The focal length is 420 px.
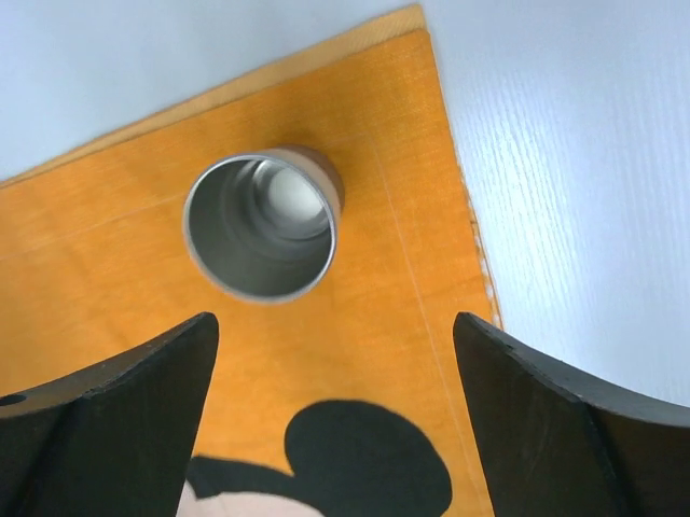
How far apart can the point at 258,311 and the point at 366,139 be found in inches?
5.92

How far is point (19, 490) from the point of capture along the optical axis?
0.06m

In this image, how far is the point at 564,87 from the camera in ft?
0.80

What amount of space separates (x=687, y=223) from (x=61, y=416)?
13.02 inches

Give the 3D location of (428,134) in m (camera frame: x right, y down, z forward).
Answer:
(0.052, -0.079, 0.261)

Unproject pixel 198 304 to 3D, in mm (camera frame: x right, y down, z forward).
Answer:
(-113, 33, 326)

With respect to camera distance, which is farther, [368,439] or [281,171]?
[368,439]

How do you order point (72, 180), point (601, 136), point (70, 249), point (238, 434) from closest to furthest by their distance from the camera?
point (601, 136), point (72, 180), point (70, 249), point (238, 434)

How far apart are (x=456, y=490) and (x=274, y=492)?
16.7cm

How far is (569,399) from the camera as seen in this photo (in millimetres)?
76

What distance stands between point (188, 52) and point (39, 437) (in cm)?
26.0

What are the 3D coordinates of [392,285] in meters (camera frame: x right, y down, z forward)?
(0.034, 0.017, 0.301)

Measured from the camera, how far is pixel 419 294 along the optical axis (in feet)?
0.99

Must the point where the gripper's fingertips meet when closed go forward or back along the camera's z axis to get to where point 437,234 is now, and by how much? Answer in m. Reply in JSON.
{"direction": "forward", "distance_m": 0.134}

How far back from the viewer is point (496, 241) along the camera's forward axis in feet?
0.93

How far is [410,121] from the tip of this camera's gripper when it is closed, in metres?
0.16

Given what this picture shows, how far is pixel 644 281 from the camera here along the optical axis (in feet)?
0.92

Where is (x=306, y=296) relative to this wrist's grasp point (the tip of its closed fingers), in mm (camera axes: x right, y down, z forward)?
(-24, 5, 163)

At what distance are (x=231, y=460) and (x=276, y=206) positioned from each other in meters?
0.25

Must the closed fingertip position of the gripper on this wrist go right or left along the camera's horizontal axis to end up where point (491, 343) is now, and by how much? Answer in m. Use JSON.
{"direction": "right", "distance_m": 0.043}

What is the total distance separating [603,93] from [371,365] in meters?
0.24

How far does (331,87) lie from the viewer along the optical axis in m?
0.26

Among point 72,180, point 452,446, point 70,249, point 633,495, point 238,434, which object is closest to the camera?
point 633,495

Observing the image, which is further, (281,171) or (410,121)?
(281,171)

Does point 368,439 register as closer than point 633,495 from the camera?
No

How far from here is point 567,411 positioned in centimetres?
7.6

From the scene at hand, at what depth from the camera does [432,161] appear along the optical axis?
26.6 centimetres
